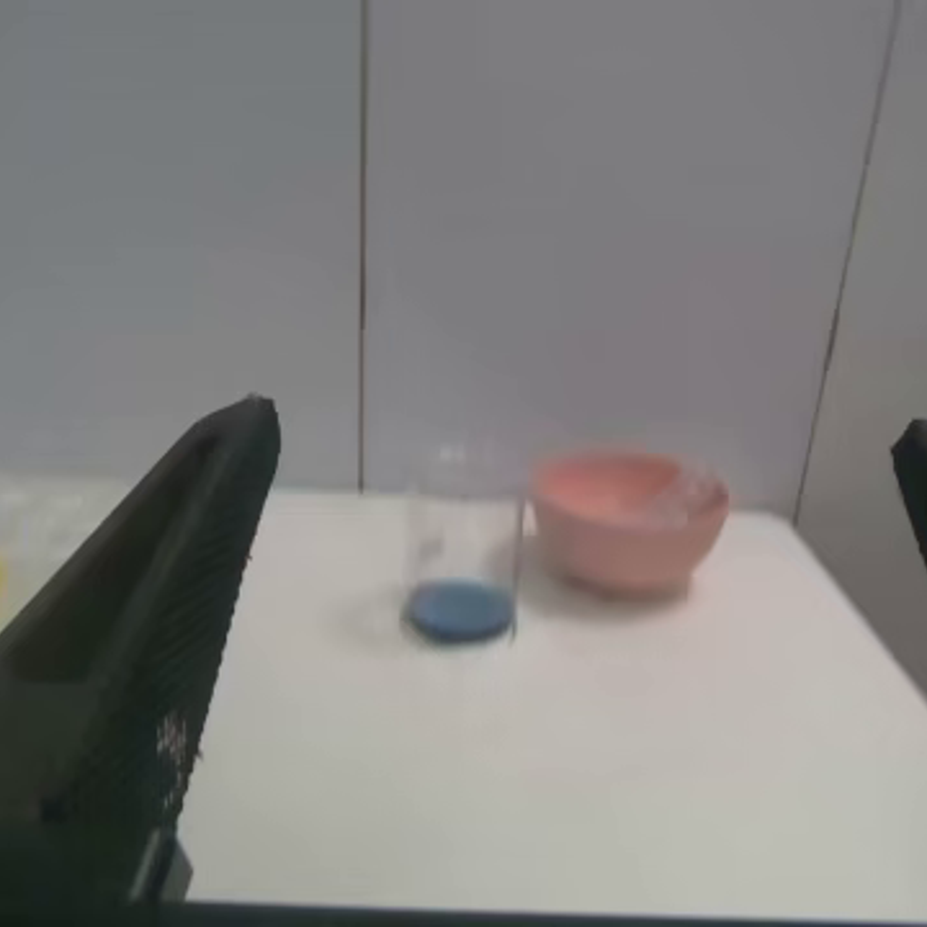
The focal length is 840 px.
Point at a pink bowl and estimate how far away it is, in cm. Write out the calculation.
Position in the image: (629, 552)
Edge pixels: (536, 522), (722, 522)
Size in pixels = 722 − 536 = 186 px
True size ≈ 12.7 cm
Distance = focal length × true size ÷ size in pixels = 840 × 12.7 ÷ 186 = 57.4 cm
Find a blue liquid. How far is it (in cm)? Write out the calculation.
Position in the image: (462, 608)
Edge pixels: (408, 611), (513, 611)
Size in pixels = 513 − 408 = 105 px
True size ≈ 6.8 cm
Distance = focal length × true size ÷ size in pixels = 840 × 6.8 ÷ 105 = 54.4 cm
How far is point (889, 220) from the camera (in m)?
0.689
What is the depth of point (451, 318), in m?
0.705
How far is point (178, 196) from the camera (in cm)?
66.6
